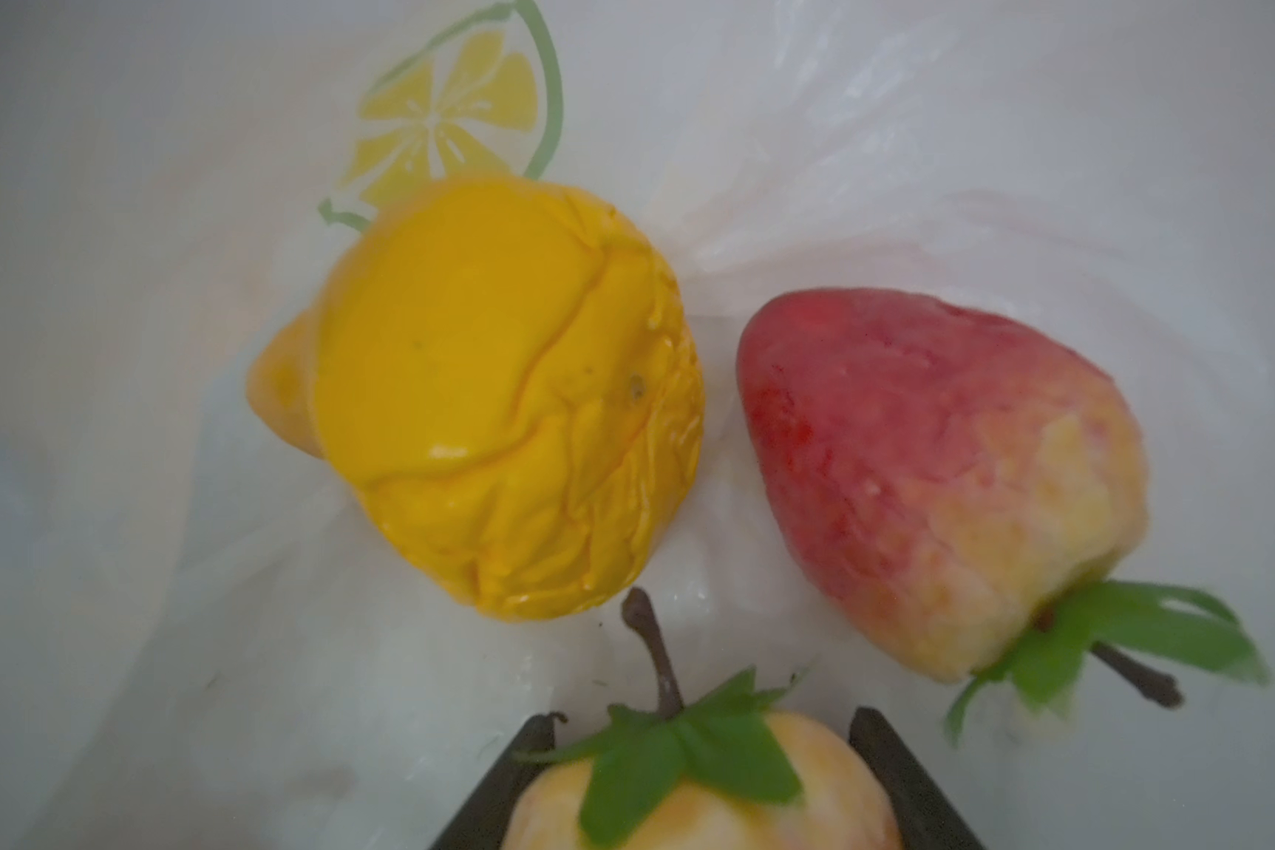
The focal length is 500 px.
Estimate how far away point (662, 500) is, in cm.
8.7
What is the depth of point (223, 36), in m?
0.157
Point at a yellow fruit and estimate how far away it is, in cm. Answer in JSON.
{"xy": [483, 374], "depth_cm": 6.4}
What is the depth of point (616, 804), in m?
0.060
